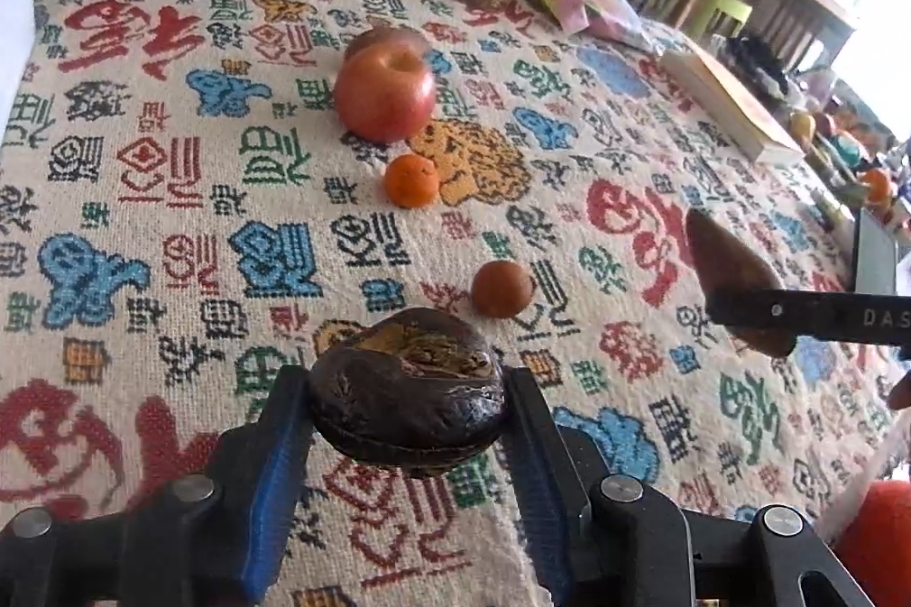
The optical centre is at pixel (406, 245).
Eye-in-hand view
Roughly where is the red apple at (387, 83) relative to the camera, in centimetres? Use x right, y down, z forward for the axes and give x, y, z.
Answer: -0.9, -9.7, 33.7
